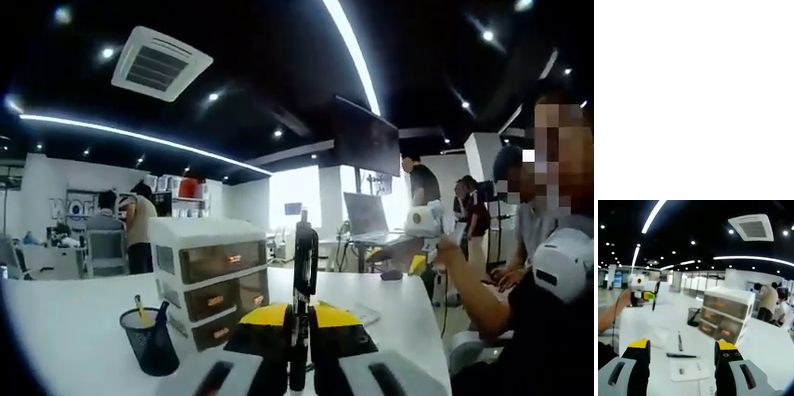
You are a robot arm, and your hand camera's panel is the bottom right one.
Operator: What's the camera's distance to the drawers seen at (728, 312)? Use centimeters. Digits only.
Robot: 32.8
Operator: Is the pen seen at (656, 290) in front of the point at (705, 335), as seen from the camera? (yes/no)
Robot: Yes
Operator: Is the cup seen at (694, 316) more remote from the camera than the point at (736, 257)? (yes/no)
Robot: No
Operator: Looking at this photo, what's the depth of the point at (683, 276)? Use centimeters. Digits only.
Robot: 492.1
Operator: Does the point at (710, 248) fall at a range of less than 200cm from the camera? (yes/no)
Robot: No
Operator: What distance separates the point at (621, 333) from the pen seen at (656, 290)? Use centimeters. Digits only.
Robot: 25.9
